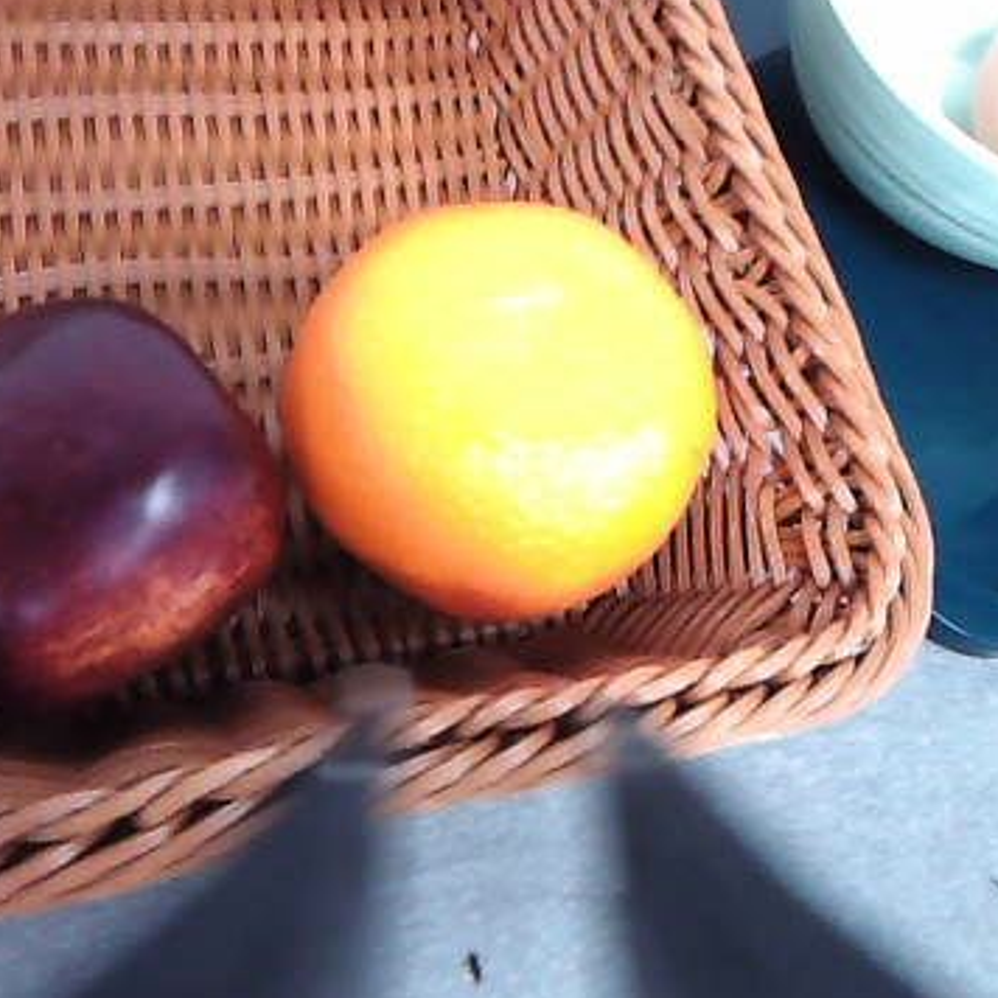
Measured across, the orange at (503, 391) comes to 2.9 inches.
